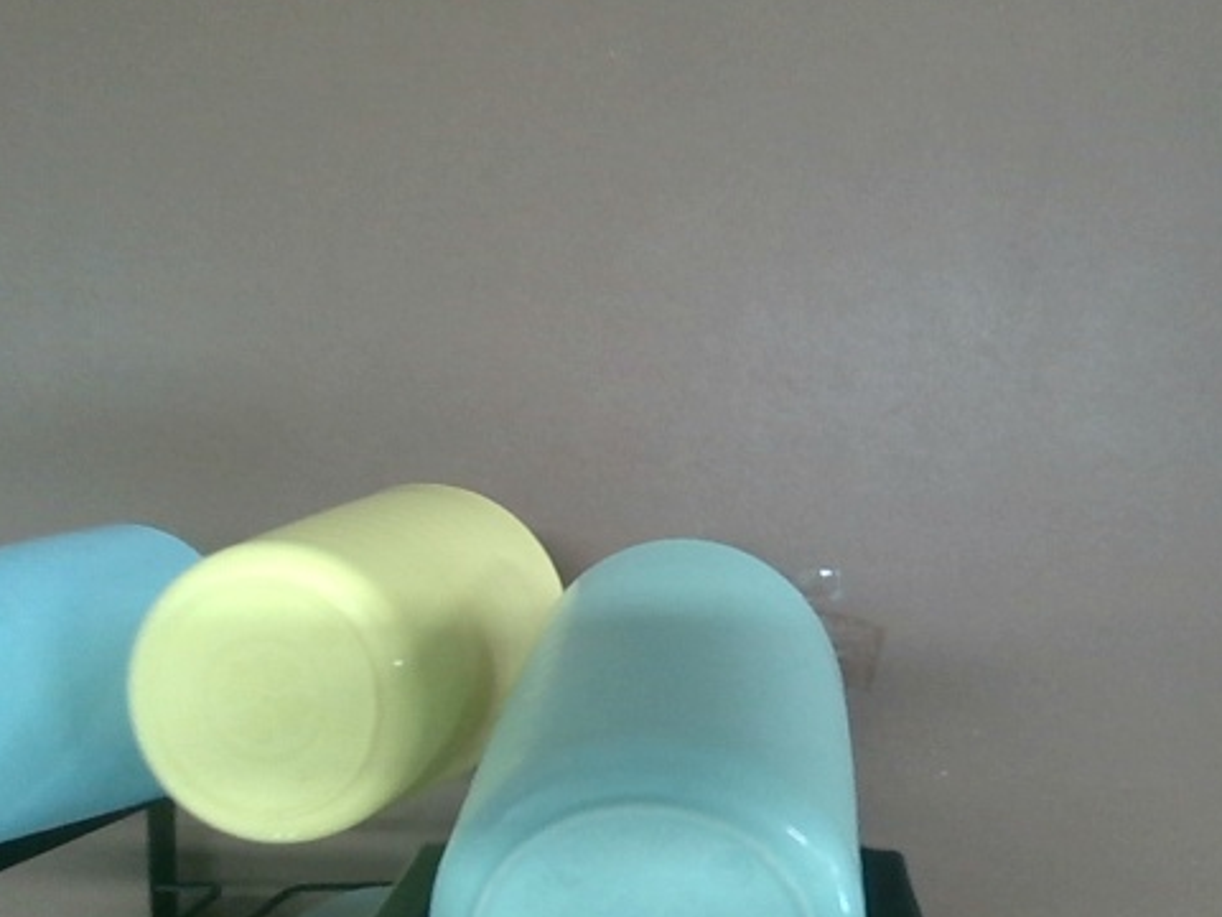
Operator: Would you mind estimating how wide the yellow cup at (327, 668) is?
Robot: 5.4 cm
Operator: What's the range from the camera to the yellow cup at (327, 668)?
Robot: 17.3 cm
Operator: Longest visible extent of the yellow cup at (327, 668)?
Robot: 9.7 cm
